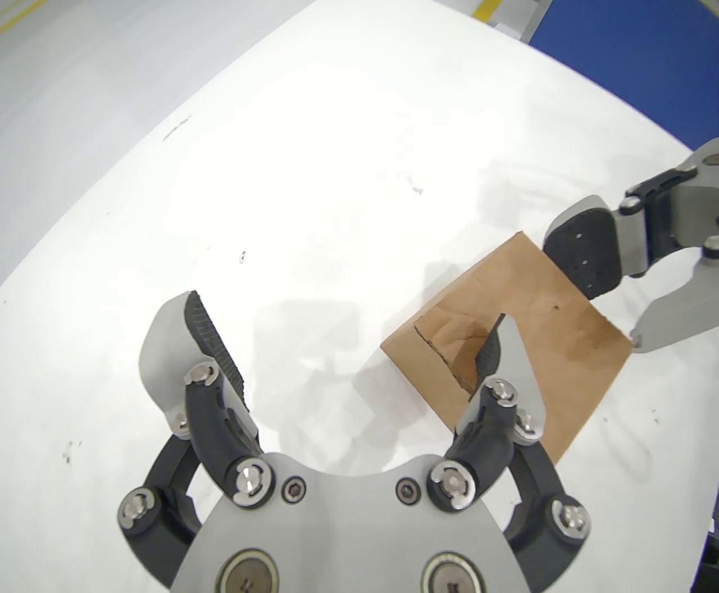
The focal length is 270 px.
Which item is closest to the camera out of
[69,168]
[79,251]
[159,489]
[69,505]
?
[159,489]

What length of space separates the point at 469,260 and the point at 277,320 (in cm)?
16.1

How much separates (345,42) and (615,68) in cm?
83.5

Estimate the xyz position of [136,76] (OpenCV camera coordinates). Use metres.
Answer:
(-0.957, -1.017, 1.100)

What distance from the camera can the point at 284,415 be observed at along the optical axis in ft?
0.574

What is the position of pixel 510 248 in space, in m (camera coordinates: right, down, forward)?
(0.081, -0.028, 0.134)

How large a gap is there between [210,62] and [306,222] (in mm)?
1533

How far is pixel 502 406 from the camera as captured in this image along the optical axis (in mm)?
77

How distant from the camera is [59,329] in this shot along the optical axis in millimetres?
176

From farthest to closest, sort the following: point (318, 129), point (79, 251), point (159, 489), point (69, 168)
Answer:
point (69, 168) > point (318, 129) > point (79, 251) > point (159, 489)

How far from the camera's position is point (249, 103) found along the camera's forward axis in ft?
0.818

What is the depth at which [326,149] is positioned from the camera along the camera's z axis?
0.241m

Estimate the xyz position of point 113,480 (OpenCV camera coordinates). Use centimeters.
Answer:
(-14.6, 10.9, 15.4)

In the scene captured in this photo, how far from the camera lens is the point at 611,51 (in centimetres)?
58.4

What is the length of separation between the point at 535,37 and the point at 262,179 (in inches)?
37.77

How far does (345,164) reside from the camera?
0.238m

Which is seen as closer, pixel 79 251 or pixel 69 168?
pixel 79 251

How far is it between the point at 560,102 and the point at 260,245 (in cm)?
38.0

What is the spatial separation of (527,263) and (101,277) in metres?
0.279

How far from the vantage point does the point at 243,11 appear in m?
1.294

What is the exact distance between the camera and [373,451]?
0.174 m

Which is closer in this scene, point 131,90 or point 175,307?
point 175,307

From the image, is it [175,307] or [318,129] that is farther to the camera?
[318,129]
